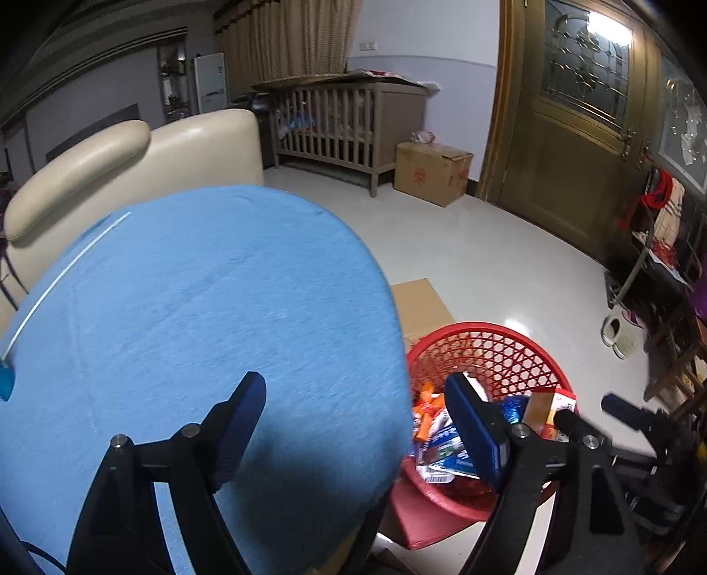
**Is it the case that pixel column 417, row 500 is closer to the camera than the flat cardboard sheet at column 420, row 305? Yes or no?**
yes

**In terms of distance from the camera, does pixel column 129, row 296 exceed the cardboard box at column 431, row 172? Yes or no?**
no

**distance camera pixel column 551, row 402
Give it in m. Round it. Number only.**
0.22

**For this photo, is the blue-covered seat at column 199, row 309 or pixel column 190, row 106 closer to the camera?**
blue-covered seat at column 199, row 309

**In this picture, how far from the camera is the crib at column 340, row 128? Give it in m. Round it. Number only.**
1.70

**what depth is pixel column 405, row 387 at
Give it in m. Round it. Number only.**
0.21

